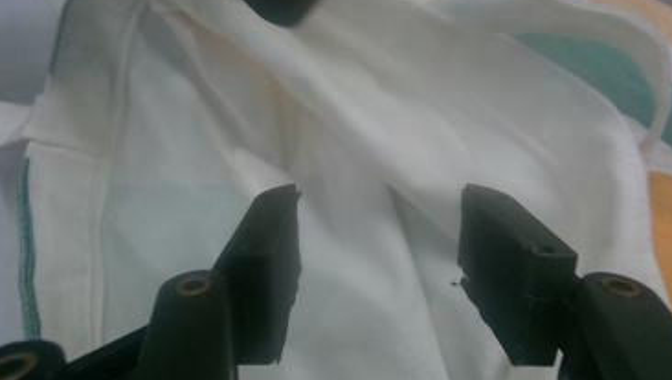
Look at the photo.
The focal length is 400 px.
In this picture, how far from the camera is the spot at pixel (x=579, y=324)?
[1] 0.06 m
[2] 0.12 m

1

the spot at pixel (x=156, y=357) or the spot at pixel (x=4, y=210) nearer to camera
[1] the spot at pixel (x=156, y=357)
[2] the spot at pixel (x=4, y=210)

1

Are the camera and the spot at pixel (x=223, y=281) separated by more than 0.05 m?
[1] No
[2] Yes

2

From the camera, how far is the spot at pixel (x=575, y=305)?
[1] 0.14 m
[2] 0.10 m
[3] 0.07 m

3

